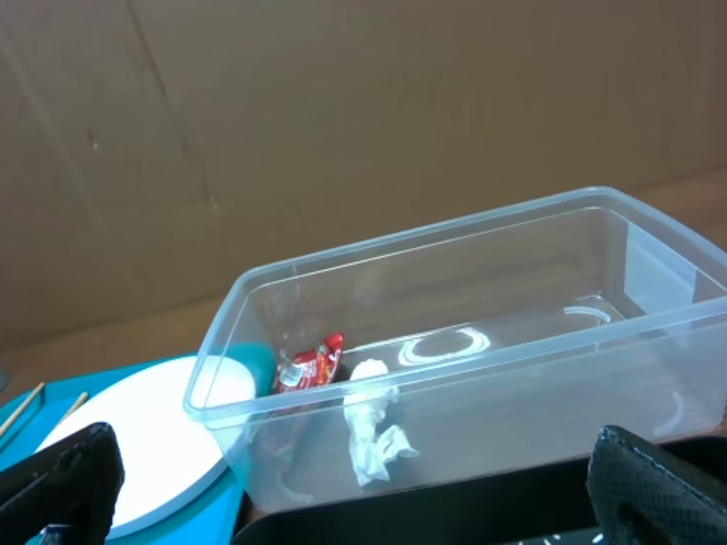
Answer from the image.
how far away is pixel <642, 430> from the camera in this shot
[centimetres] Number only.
29.2
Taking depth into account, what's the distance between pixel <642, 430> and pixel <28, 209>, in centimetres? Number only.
66.4
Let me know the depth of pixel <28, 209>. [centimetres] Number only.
58.3
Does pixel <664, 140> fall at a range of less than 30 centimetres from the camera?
Nope
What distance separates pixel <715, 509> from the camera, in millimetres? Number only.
64
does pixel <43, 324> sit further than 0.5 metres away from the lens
Yep
